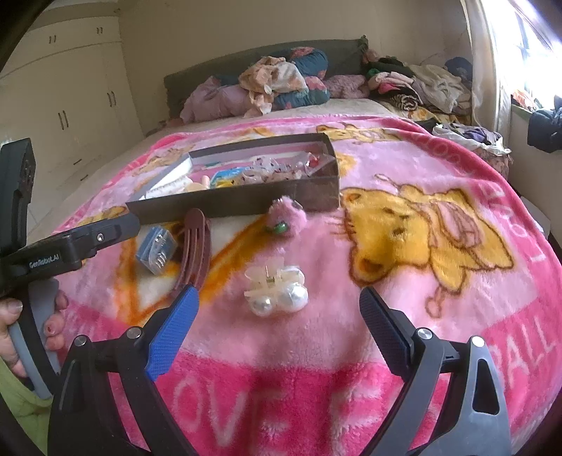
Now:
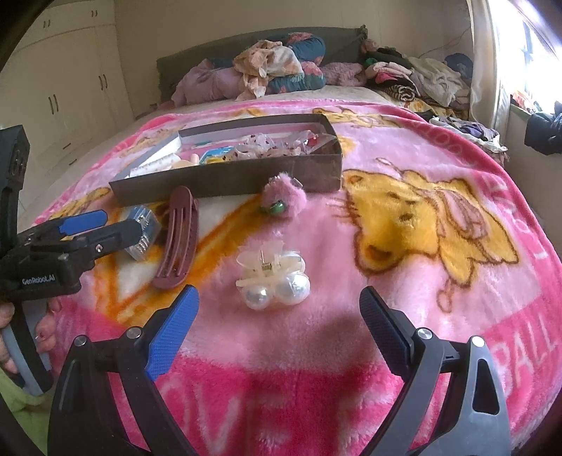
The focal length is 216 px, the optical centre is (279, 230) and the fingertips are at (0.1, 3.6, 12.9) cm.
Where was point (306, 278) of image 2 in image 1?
[304, 289]
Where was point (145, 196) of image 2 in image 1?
[161, 216]
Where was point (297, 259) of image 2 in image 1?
[295, 272]
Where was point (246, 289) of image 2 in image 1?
[253, 299]
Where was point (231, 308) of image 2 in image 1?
[239, 316]
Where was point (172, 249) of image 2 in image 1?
[188, 266]
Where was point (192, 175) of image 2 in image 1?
[204, 198]
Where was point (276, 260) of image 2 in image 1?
[278, 274]
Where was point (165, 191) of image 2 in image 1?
[180, 212]
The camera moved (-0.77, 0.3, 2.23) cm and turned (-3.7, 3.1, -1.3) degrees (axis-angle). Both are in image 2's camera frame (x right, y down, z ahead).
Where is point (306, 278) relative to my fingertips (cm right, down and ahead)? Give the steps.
Same point in image 1: (304, 289)
Lens distortion: small
Corrected for the turn = (304, 289) rotated by (3.7, -3.1, 1.3) degrees = (291, 274)
Disparity in x = 291 - 306 = -15 px
Pixels from centre = 291 - 279 = 12 px
Depth = (focal length · move right - pixels from centre · move ahead) / disparity = (216 · (-0.77) - 12 · 2.23) / (-15) = (-166.32 - 26.76) / (-15) = -193.08 / (-15) = 12.9 cm
Right of the camera = (x - centre x) · depth / focal length = (306 - 279) · 12.9 / 216 = 1.6 cm
Down from the camera = (y - centre y) · depth / focal length = (278 - 230) · 12.9 / 216 = 2.9 cm
From the fingertips = (right, down, depth) - fingertips = (1.6, 2.9, 12.9) - (0.1, 3.6, 12.9) = (1.5, -0.7, 0.0) cm
Would the fingertips close on that exact spot? yes
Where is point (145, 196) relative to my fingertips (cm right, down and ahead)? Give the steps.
Same point in image 1: (161, 216)
Lens distortion: too large to triangulate
Depth ≈ 23.2 cm
Right of the camera ≈ -16.8 cm
Down from the camera ≈ -4.3 cm
From the fingertips = (right, down, depth) - fingertips = (-16.8, -4.3, 23.2) - (0.1, 3.6, 12.9) = (-16.9, -7.9, 10.3) cm
Would the fingertips close on that exact spot? no
